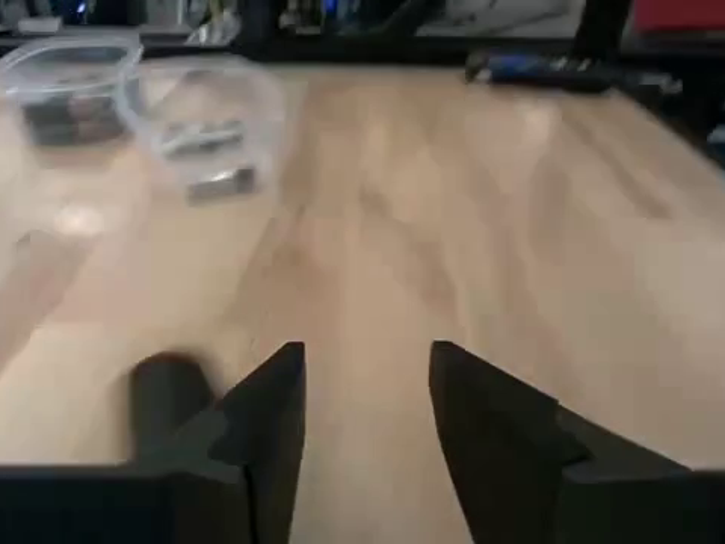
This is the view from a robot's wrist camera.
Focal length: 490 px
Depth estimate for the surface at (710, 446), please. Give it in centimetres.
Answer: Roughly 17.7 centimetres.
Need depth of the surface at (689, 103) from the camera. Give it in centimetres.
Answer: Roughly 56.4 centimetres.
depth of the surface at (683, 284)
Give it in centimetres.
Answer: Roughly 25.3 centimetres.
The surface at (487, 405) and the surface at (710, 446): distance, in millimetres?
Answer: Roughly 147 millimetres.
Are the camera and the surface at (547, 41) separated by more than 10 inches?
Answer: Yes.
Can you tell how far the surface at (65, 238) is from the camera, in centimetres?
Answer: Roughly 25.8 centimetres.
